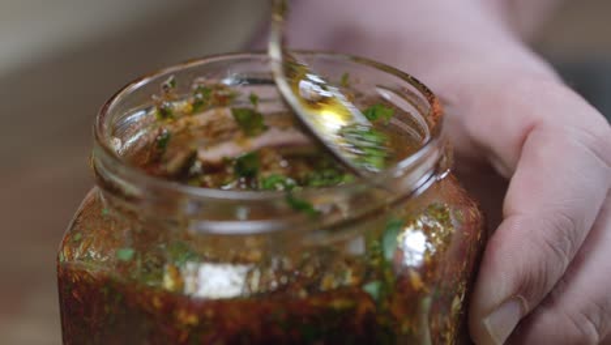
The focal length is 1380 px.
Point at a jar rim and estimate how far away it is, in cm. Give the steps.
Pixel: (266, 195)
Endpoints: (94, 140), (441, 124)
Apparent size = √((441 − 94)² + (140 − 124)²) = 347 px
Real size ≈ 6.4 cm
Depth = focal length × real size / apparent size = 1380 × 6.4 / 347 = 25.5 cm
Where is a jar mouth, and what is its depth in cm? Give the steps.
Pixel: (266, 203)
Endpoints: (94, 166), (444, 156)
Apparent size = √((444 − 94)² + (166 − 156)²) = 350 px
Real size ≈ 6.2 cm
Depth = focal length × real size / apparent size = 1380 × 6.2 / 350 = 24.4 cm
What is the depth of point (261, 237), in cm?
23.8
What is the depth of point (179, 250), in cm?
24.5
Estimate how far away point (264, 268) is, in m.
0.241
